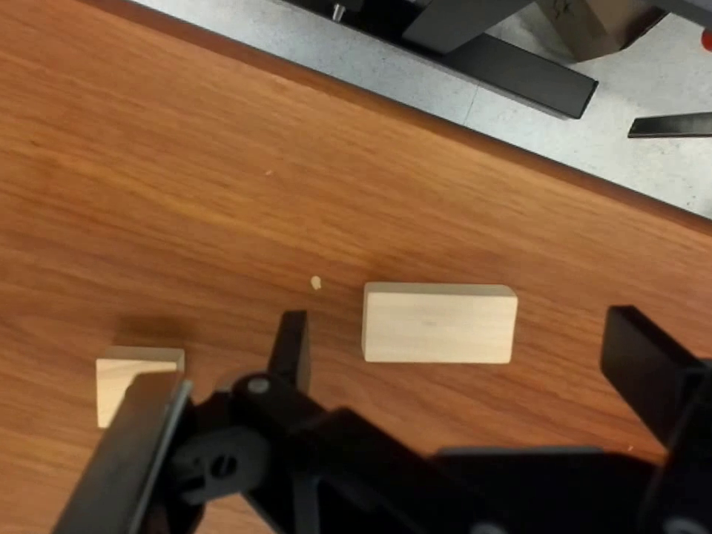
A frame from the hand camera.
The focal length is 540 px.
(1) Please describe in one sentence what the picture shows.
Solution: The picture shows a black gripper above a brown wood-grain surface holding two pale wooden blocks, with a grey floor and dark metal parts visible beyond the edge.
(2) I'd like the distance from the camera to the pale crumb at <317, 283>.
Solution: 222 millimetres.
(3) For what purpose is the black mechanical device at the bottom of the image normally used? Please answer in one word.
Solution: Grasping
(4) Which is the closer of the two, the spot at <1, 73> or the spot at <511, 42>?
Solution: The spot at <1, 73>.
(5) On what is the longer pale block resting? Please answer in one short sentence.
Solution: The longer pale block is resting on a brown wood-grain surface.
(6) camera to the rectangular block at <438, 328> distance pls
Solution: 200 millimetres.
